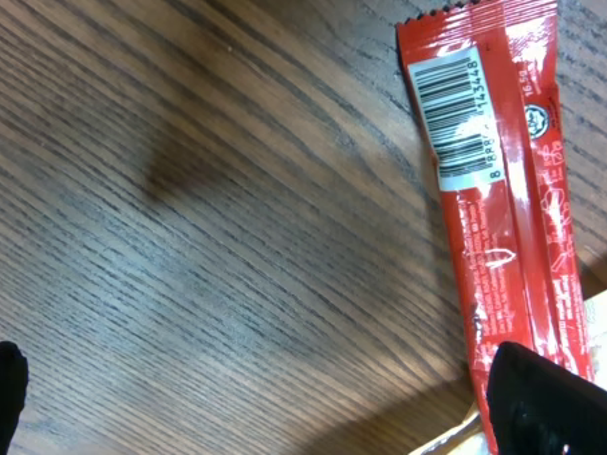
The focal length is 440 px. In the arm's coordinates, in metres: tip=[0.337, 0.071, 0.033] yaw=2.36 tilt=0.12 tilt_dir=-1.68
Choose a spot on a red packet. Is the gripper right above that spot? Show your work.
Red packet: at (504, 241)
Going straight down, the gripper lands at: (258, 277)
Gap right in the image ~ 0.066 m
Gap up in the image ~ 0.019 m
Image right, in the arm's axes = (cos(yaw), sin(yaw)) = (cos(2.36), sin(2.36)) = (-0.710, 0.704)
Image up, in the arm's axes = (-sin(yaw), cos(yaw)) = (-0.704, -0.710)
Move = gap right * image right + gap up * image up = 0.066 * (-0.710, 0.704) + 0.019 * (-0.704, -0.710) = (-0.060, 0.033) m
Goal = tip + move = (0.337, 0.071) + (-0.060, 0.033) = (0.277, 0.104) m
Distance to move = sqrt((-0.060)**2 + 0.033**2) = 0.068 m
Lined up (within 0.02 m)? 0.068 >= 0.02, so no
